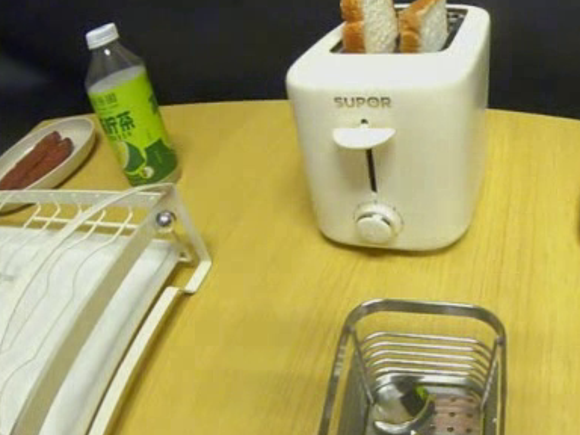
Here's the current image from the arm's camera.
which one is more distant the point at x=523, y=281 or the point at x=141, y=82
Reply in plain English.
The point at x=141, y=82 lies farther out.

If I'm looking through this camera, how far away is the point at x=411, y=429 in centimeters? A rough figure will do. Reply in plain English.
24 centimeters, roughly.

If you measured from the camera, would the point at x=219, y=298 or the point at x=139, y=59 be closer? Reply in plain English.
It looks like the point at x=219, y=298 is nearer.

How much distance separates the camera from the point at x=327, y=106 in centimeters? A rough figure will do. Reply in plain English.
That's 30 centimeters.

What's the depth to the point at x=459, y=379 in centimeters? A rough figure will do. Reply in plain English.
I'd estimate 25 centimeters.

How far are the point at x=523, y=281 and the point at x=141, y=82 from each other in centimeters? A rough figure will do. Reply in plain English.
Around 40 centimeters, point to point.

